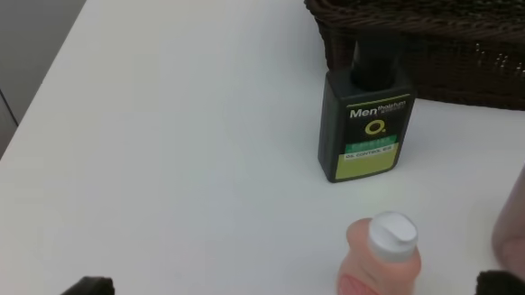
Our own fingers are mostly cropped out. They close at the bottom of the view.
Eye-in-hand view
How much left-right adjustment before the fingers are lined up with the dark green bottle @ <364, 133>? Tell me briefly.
Just about 74 mm right.
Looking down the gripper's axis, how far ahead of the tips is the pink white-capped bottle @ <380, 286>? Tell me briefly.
Still 216 mm.
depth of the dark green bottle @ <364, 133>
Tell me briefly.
Looks like 482 mm.
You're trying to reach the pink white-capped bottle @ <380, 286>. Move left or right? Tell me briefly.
Right, I think.
